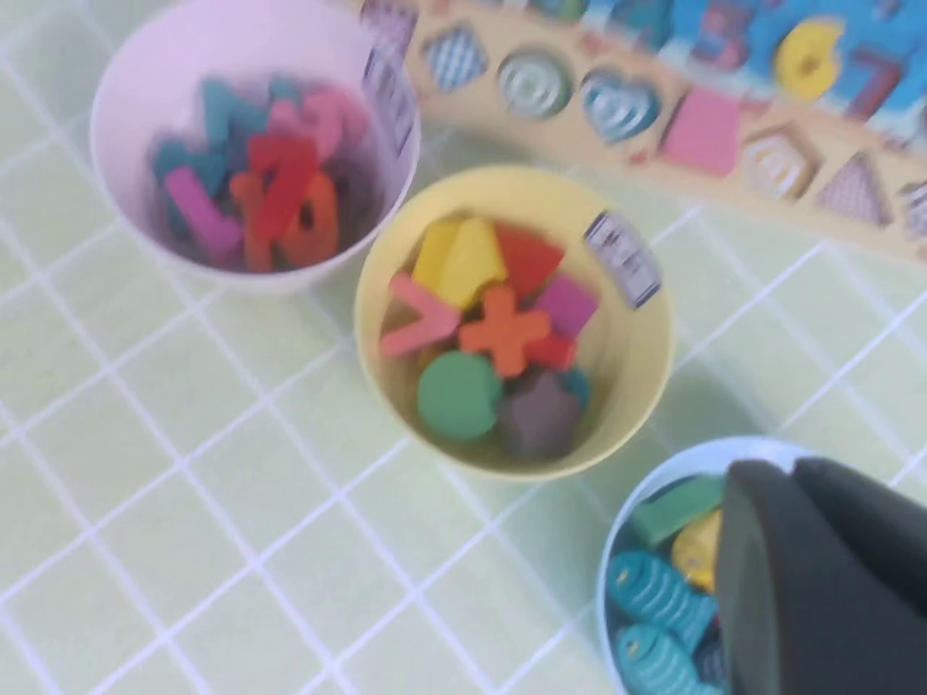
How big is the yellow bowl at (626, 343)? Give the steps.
Real size ≈ 12.3 cm
Opposite edges: (422, 191), (599, 459)
Size in the image = √((599 - 422)² + (459 - 191)²) = 321 px
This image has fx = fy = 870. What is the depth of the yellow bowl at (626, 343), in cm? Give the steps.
Depth = focal length × real size / size in the image = 870 × 12.3 / 321 = 33.3 cm
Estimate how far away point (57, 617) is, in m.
0.324
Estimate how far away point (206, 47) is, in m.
0.369
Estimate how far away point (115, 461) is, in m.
0.343
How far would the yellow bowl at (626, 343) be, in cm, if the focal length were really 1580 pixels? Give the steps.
Depth = focal length × real size / size in the image = 1580 × 12.3 / 321 = 60.5 cm
